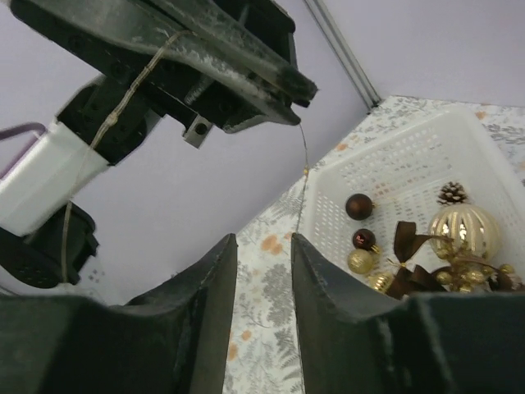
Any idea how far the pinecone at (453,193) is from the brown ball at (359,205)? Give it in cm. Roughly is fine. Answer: 14cm
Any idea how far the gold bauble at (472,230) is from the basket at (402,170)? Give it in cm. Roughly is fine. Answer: 20cm
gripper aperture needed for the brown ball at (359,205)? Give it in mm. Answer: 45mm
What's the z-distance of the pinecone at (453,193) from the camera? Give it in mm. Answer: 447mm
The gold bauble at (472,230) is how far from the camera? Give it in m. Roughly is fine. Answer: 0.35m
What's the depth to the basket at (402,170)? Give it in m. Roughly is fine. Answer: 0.54m
